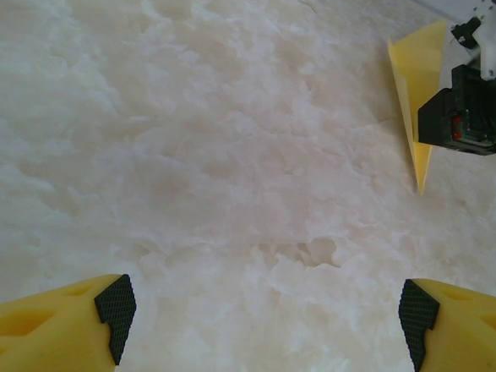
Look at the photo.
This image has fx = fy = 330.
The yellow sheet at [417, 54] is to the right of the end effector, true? Yes
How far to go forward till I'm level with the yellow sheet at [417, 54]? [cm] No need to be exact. Roughly 37 centimetres.
